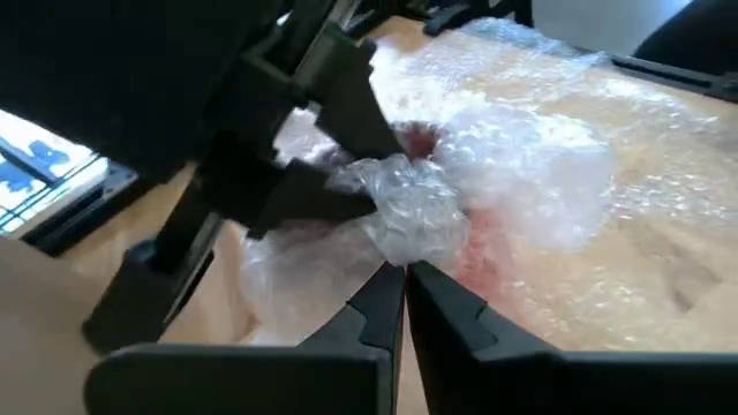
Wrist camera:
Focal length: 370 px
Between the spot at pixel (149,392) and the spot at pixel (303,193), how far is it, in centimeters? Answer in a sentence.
A straight line from the spot at pixel (303,193) to the spot at pixel (149,392) would be 10.7 cm long.

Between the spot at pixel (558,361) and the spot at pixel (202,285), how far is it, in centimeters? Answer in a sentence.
A straight line from the spot at pixel (202,285) to the spot at pixel (558,361) would be 33.3 cm long.

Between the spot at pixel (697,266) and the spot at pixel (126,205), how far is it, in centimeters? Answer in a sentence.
A straight line from the spot at pixel (126,205) to the spot at pixel (697,266) would be 55.5 cm long.

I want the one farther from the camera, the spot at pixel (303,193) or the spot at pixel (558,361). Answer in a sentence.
Of the spot at pixel (303,193) and the spot at pixel (558,361), the camera is farther from the spot at pixel (303,193).

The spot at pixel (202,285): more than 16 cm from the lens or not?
Yep.

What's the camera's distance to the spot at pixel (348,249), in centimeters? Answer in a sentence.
From where the picture was taken, the spot at pixel (348,249) is about 13.9 cm away.

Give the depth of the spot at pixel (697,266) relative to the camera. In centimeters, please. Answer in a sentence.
Judging by eye, the spot at pixel (697,266) is 17.9 cm from the camera.

